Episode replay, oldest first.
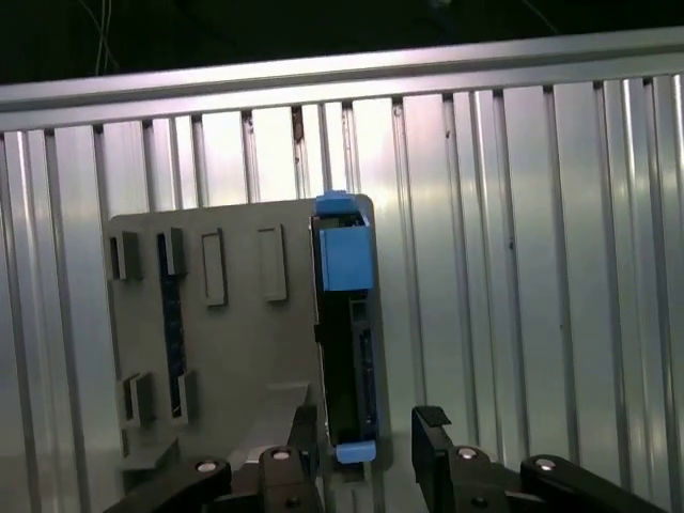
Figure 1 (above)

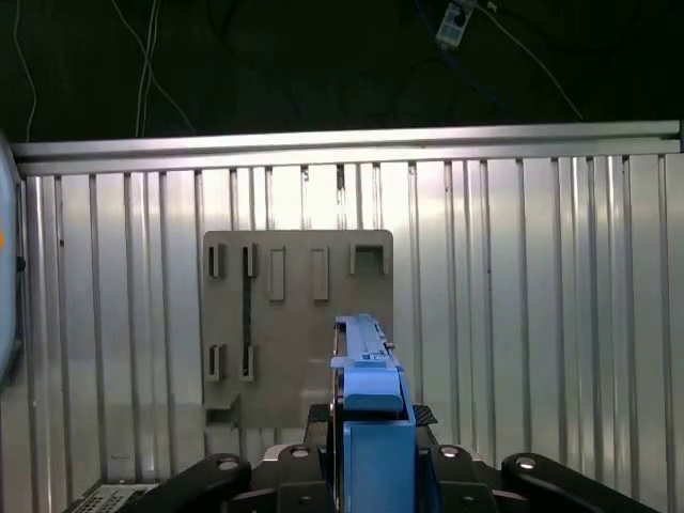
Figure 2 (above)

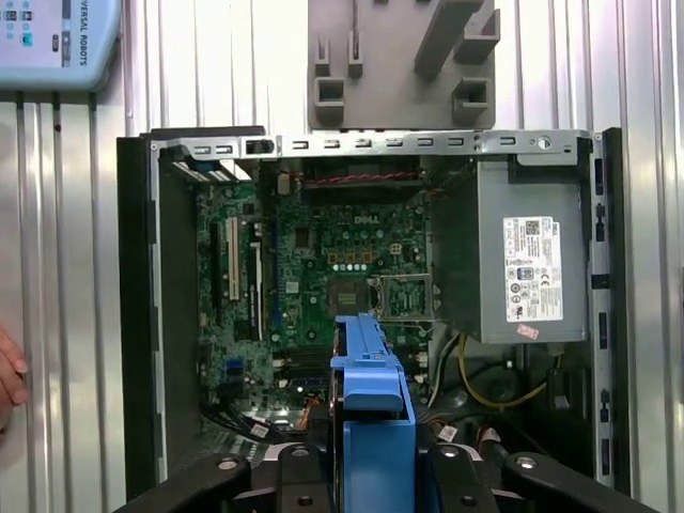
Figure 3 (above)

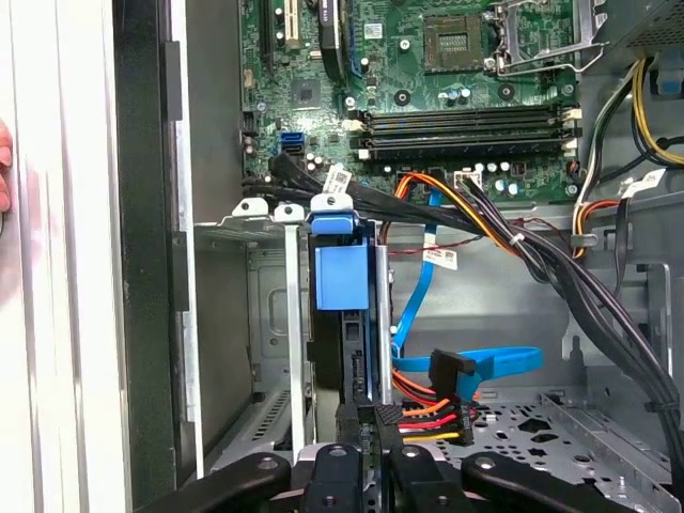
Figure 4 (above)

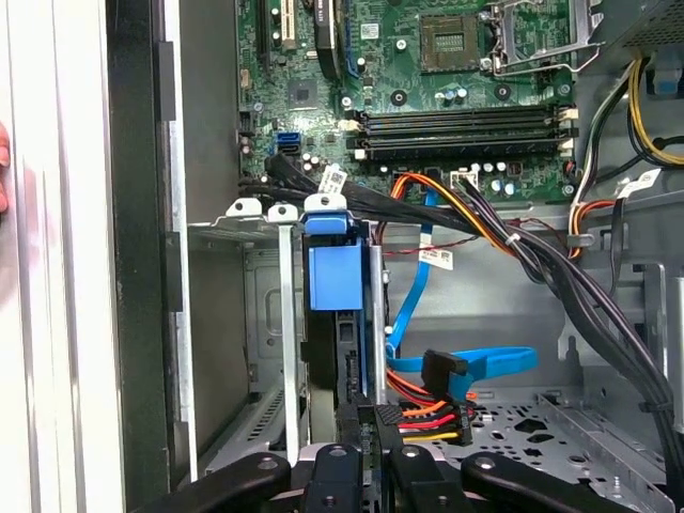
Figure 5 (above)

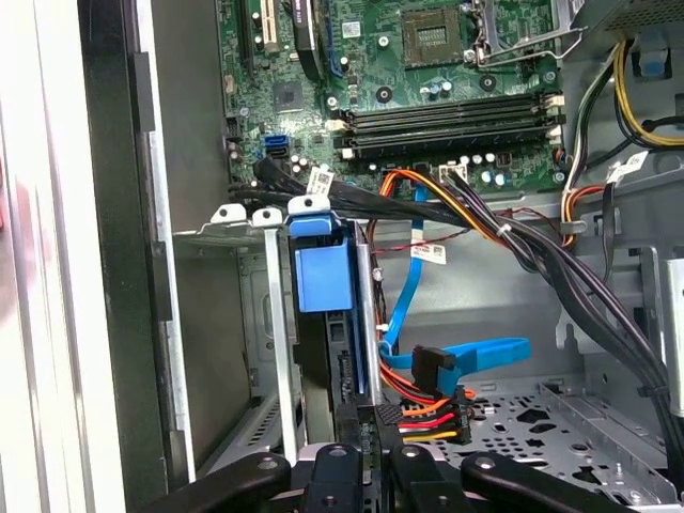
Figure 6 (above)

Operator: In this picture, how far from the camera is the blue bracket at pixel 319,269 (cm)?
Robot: 17.5cm
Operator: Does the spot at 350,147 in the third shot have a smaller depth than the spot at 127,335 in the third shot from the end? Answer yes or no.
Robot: No
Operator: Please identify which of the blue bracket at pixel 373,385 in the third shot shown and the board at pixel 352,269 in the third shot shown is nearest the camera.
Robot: The blue bracket
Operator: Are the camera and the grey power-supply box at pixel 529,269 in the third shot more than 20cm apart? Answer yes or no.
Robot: Yes
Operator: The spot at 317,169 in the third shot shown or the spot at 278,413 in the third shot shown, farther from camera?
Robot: The spot at 278,413 in the third shot shown
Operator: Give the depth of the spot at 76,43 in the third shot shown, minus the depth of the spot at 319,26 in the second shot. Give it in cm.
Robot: -85.0cm
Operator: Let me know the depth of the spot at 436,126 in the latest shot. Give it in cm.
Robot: 30.1cm
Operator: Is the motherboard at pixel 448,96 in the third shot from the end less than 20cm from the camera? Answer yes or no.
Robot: No
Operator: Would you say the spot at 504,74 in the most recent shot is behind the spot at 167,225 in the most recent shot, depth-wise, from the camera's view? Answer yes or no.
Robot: Yes
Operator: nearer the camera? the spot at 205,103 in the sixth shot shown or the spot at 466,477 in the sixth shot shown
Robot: The spot at 466,477 in the sixth shot shown
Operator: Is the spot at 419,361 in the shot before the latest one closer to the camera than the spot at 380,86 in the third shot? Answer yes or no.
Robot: Yes
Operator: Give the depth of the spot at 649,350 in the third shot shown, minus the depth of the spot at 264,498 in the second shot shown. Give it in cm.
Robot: 38.0cm
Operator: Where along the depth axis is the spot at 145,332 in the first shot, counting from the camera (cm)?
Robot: 33.3cm
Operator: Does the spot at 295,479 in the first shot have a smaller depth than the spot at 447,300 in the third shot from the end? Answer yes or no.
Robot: Yes
